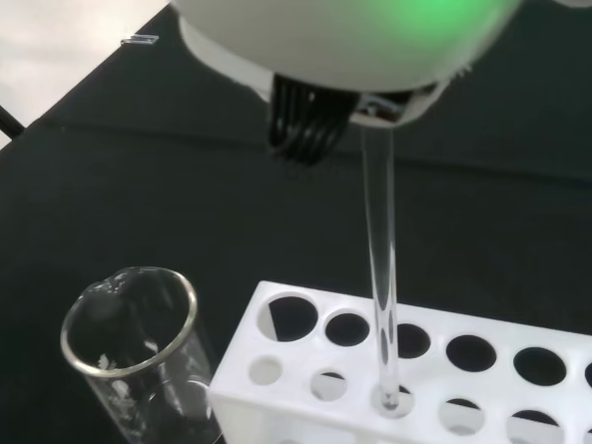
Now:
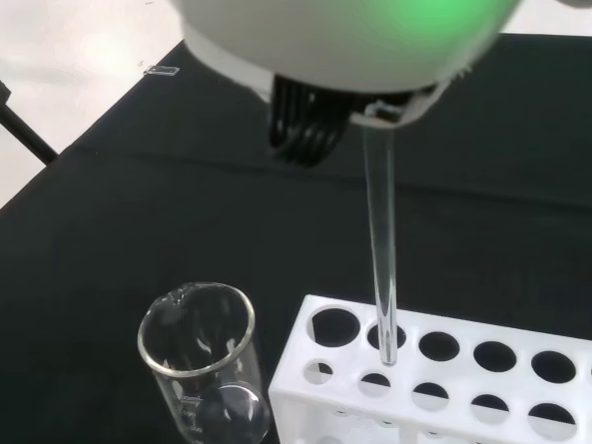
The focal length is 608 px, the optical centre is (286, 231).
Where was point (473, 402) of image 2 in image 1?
[443, 407]
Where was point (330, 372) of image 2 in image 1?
[280, 371]
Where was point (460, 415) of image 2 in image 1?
[426, 423]
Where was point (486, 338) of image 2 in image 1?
[462, 332]
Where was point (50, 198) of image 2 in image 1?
[10, 175]
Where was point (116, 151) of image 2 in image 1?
[84, 125]
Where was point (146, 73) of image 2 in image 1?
[123, 42]
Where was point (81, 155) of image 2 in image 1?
[47, 129]
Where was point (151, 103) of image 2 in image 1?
[125, 74]
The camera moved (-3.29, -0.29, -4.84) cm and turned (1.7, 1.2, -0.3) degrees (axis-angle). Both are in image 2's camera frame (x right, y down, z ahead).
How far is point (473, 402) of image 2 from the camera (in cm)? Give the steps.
Match in image 1: (443, 407)
Lens distortion: small
Without the rotation = (443, 407) rotated by (-1.7, -1.2, 0.3) degrees = (430, 427)
Disparity in x = 430 - 473 = -43 px
Pixels from centre = 430 - 286 = 144 px
Depth = (focal length * move right - pixels from centre * move ahead) / disparity = (608 * (-3.29) - 144 * (-4.84)) / (-43) = (-2000.32 - (-696.96)) / (-43) = -1303.36 / (-43) = 30.3 cm
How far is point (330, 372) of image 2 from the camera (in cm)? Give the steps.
Match in image 1: (280, 371)
Lens distortion: small
Without the rotation = (280, 371) rotated by (-1.7, -1.2, 0.3) degrees = (266, 390)
Disparity in x = 266 - 330 = -64 px
Pixels from centre = 266 - 286 = -20 px
Depth = (focal length * move right - pixels from centre * move ahead) / disparity = (608 * (-3.29) - (-20) * (-4.84)) / (-64) = (-2000.32 - 96.8) / (-64) = -2097.12 / (-64) = 32.8 cm
